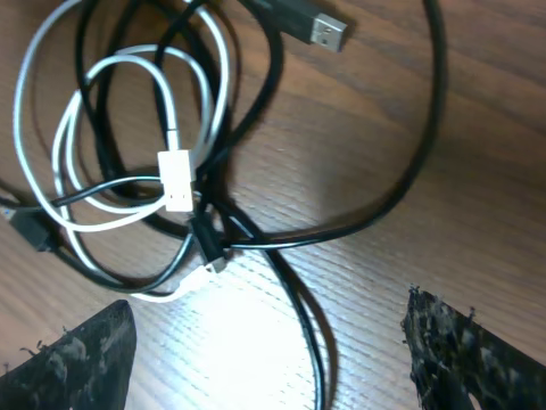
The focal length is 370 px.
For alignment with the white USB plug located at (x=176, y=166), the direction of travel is left.
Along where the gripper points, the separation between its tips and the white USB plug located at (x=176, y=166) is 8 cm.
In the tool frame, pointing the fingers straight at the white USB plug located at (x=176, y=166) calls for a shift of 4 cm left and 2 cm up.
